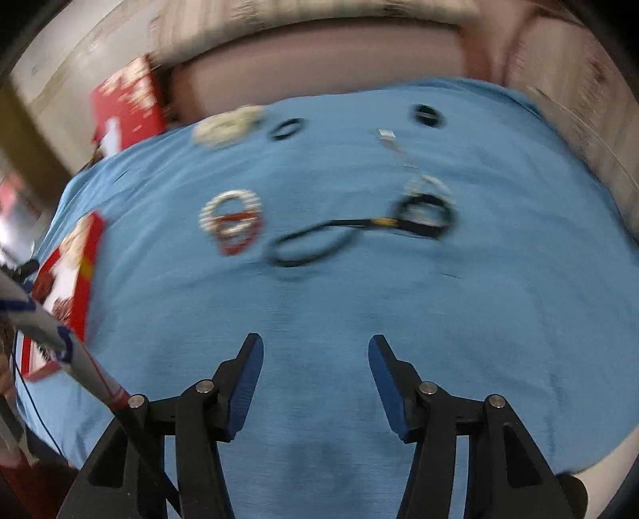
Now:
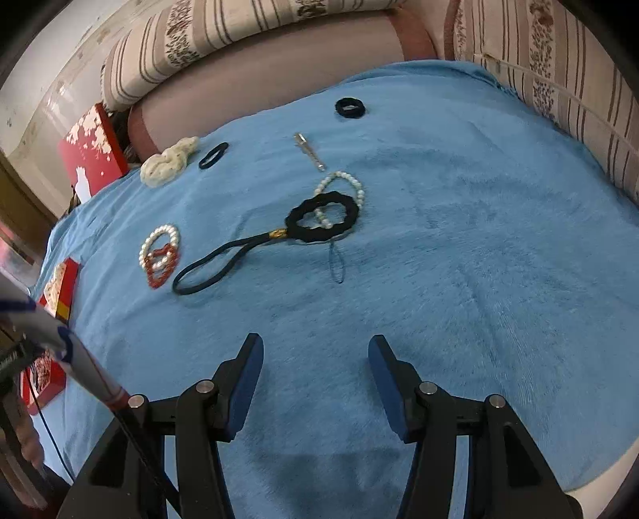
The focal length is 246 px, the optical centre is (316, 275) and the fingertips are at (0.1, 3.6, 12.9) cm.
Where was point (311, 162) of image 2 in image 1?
[397, 159]
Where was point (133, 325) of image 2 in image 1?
[197, 294]
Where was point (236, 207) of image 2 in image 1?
[323, 185]
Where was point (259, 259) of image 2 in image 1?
[364, 243]
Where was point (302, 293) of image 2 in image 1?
[413, 281]
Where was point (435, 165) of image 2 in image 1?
[504, 189]
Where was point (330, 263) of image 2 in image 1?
[434, 258]
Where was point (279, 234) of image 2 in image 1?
[384, 222]
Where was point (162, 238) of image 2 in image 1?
[231, 203]
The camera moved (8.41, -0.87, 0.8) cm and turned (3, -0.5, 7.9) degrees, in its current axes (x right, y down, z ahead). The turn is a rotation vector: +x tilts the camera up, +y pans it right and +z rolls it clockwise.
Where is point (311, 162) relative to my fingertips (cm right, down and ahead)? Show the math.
Match in image 1: (397, 159)
Lens distortion: too large to triangulate
Depth by eye ≈ 24.3 cm
Right of the camera ≈ -0.5 cm
Down from the camera ≈ -12.0 cm
From the fingertips = (right, down, depth) − fingertips = (-0.5, -12.0, 24.3) − (0.1, 3.6, 12.9) = (-0.6, -15.6, 11.4) cm
Between the fingers? no
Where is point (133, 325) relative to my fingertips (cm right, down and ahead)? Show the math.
Match in image 1: (197, 294)
Lens distortion: too large to triangulate
Depth by eye ≈ 19.7 cm
Right of the camera ≈ -18.7 cm
Down from the camera ≈ 5.1 cm
From the fingertips = (right, down, depth) − fingertips = (-18.7, 5.1, 19.7) − (0.1, 3.6, 12.9) = (-18.8, 1.5, 6.8) cm
Between the fingers? no
